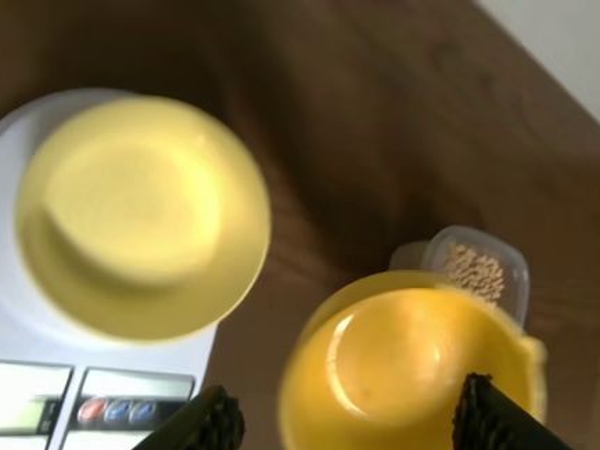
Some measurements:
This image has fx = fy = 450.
(1) How far should the hand move laterally to line up with the scale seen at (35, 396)? In cm, please. Number only. Use signs: + is right.
Solution: -17.0
(2) Along the approach vector, what's the offset from the TCP to the scale? In cm, please. Number only.
Solution: 11.2
